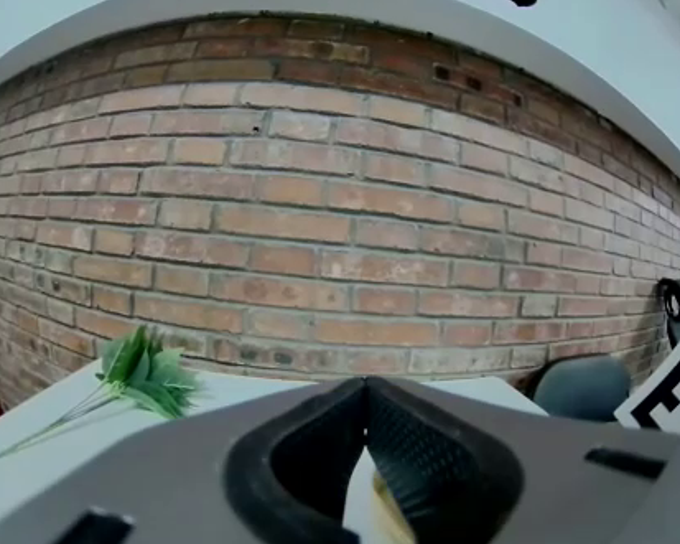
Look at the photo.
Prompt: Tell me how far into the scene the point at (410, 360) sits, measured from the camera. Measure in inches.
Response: Approx. 17.4 inches

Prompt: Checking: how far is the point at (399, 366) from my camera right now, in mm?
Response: Approx. 442 millimetres

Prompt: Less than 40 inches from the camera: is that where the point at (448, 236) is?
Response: Yes

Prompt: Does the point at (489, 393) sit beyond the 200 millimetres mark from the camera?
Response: Yes

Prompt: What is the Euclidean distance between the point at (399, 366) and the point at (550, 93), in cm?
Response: Approx. 73.7 centimetres

